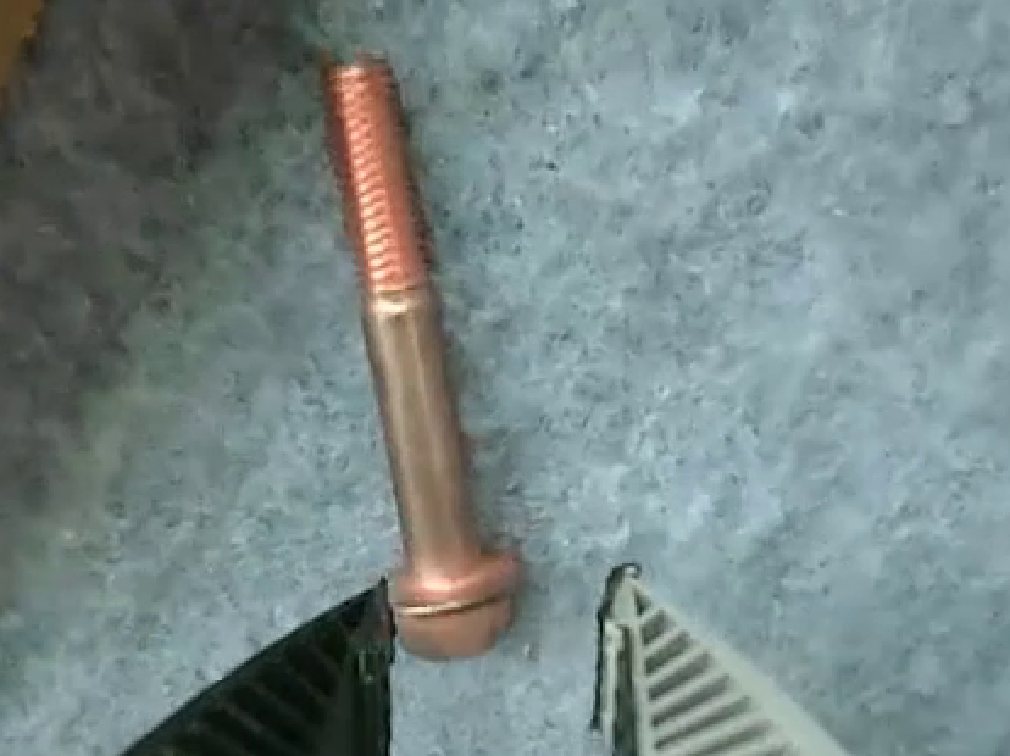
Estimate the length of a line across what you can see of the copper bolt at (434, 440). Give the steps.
True size ≈ 7.5 cm
Edge pixels: (384, 64), (463, 653)
Size in pixels = √((463 − 384)² + (653 − 64)²) = 594 px
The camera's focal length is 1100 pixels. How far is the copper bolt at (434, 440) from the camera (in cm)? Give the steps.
Distance from the camera = focal length × true size ÷ size in pixels = 1100 × 7.5 ÷ 594 = 13.9 cm
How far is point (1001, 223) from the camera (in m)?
0.133
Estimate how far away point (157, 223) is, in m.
0.143
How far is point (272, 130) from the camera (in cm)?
13.9
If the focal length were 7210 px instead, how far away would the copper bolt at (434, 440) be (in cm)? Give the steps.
Distance from the camera = focal length × true size ÷ size in pixels = 7210 × 7.5 ÷ 594 = 91.0 cm
